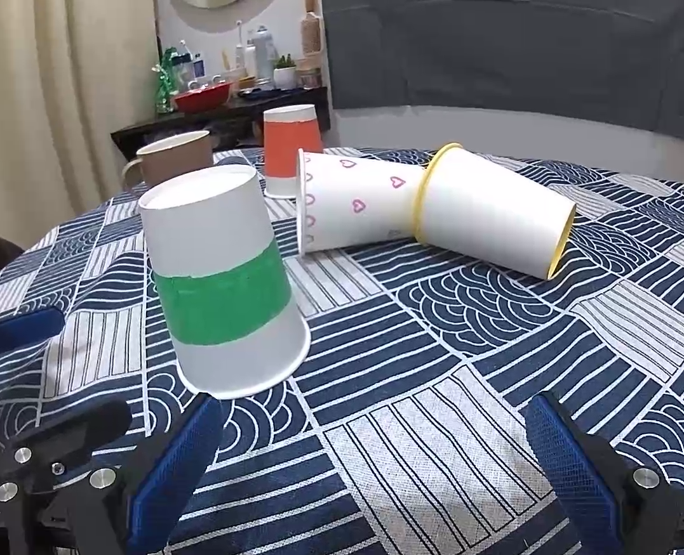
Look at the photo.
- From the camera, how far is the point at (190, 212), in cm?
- about 13.6 cm
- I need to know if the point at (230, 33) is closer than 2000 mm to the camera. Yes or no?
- yes
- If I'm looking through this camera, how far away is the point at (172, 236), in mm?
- about 139 mm
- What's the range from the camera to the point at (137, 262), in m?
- about 0.297 m
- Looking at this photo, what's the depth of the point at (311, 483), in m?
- about 0.130 m
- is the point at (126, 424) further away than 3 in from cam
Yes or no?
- yes
